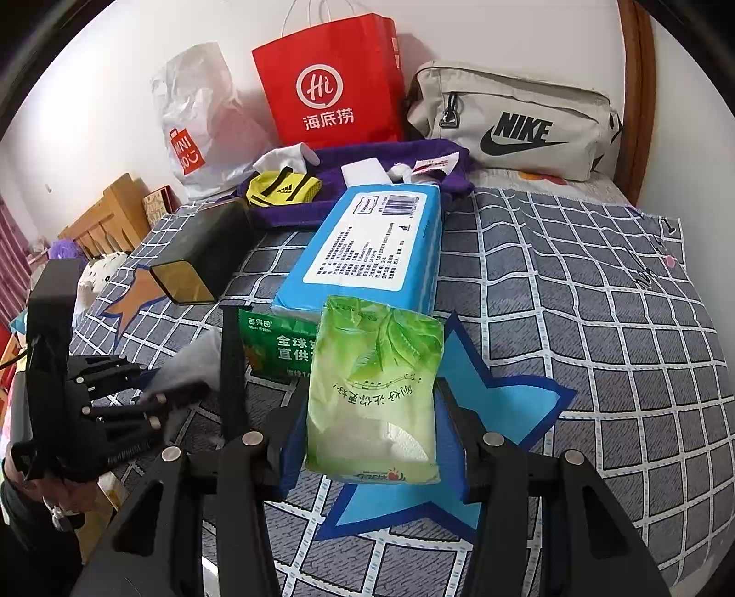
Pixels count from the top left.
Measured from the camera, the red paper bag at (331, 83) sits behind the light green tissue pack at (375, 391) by 24 centimeters.
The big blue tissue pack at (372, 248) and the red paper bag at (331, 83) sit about 37 centimeters from each other.
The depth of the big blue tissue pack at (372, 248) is 18 centimeters.
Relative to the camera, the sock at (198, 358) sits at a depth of 20 centimeters.
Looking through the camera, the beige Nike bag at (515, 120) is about 31 centimeters away.
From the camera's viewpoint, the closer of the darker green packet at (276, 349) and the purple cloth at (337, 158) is the darker green packet.
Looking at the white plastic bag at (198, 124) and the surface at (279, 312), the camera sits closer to the surface at (279, 312).
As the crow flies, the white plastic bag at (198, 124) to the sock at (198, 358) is 43 centimeters.
